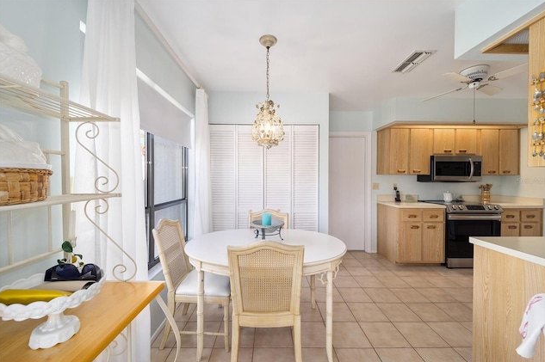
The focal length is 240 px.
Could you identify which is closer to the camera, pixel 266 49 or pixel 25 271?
pixel 25 271

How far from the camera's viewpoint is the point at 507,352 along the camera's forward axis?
4.68 ft

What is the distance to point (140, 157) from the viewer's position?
1.48 meters

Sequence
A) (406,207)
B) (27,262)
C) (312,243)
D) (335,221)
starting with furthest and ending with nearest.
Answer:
(335,221) → (406,207) → (312,243) → (27,262)

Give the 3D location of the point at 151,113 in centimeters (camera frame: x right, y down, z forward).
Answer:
(-105, -58, 210)

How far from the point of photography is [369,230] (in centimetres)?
442

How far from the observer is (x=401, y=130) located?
13.0 ft

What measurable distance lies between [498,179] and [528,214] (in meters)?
0.85

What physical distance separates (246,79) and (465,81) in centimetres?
230

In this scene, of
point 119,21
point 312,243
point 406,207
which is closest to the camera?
point 119,21

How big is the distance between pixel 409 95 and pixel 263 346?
12.2ft

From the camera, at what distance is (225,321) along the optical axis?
1850mm

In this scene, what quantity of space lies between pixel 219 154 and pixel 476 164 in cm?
401

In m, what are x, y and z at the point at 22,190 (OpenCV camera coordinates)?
(-0.68, 0.03, 0.66)

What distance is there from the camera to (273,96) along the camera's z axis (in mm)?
3540

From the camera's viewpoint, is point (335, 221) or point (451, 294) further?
point (335, 221)

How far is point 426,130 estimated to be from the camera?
3948 millimetres

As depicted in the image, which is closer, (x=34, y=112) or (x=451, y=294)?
(x=34, y=112)

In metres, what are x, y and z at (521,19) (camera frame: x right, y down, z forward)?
(1.44, -0.94, 1.42)

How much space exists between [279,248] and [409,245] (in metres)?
3.05

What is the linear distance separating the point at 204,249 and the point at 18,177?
1366 millimetres

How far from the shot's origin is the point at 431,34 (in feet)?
6.84

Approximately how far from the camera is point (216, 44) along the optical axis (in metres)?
2.25
